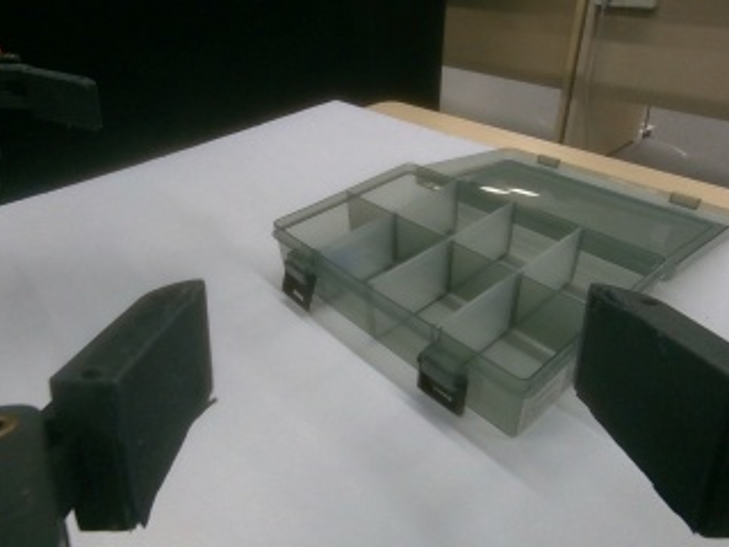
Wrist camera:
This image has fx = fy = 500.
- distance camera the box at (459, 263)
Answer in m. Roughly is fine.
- The box at (459, 263) sits about 0.30 m away.
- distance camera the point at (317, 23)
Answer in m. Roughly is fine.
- The point at (317, 23) sits about 0.89 m away.
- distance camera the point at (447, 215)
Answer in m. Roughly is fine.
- The point at (447, 215) sits about 0.37 m away.
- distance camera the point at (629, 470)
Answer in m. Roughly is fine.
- The point at (629, 470) sits about 0.22 m away.
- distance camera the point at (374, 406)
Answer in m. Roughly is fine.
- The point at (374, 406) sits about 0.25 m away.
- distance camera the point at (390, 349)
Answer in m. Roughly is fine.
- The point at (390, 349) sits about 0.28 m away.
